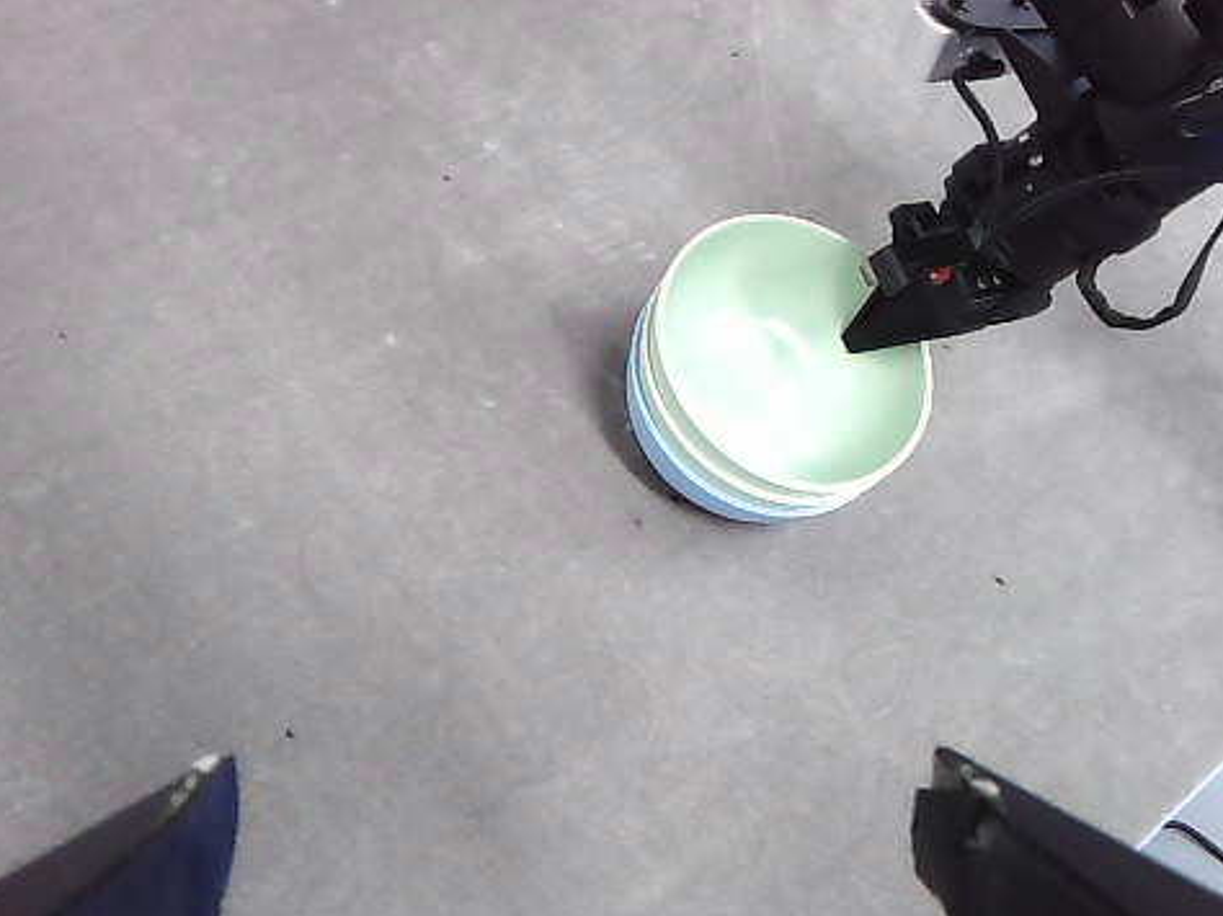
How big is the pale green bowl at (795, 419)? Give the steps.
Physical span ≈ 14.7 cm
Opposite edges: (692, 240), (864, 488)
Span in the image = √((864 - 692)² + (488 - 240)²) = 302 px
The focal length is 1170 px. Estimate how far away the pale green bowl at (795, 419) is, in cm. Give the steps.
Distance from the camera = focal length × physical span / span in the image = 1170 × 14.7 / 302 = 57.0 cm
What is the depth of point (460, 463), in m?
0.583
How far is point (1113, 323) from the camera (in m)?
0.624
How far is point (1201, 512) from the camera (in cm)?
64.5
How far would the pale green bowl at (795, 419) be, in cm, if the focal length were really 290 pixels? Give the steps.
Distance from the camera = focal length × physical span / span in the image = 290 × 14.7 / 302 = 14.1 cm
